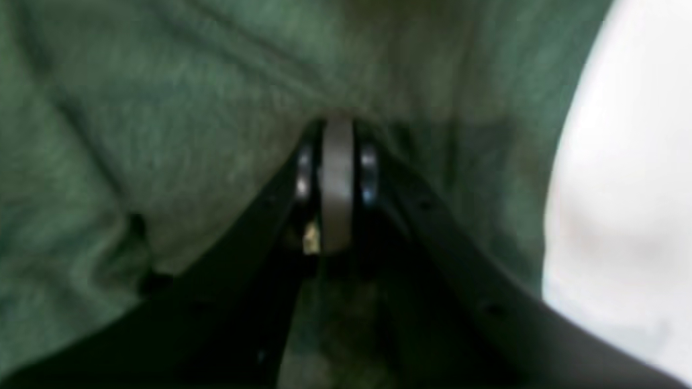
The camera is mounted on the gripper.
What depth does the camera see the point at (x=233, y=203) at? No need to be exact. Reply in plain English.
It's roughly 12 cm from the lens.
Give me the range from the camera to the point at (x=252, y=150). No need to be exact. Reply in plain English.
I'd say 12 cm.
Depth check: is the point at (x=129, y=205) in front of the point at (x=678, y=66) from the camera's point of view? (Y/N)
N
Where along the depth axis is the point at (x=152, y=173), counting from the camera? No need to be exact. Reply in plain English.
The camera is 12 cm from the point at (x=152, y=173).
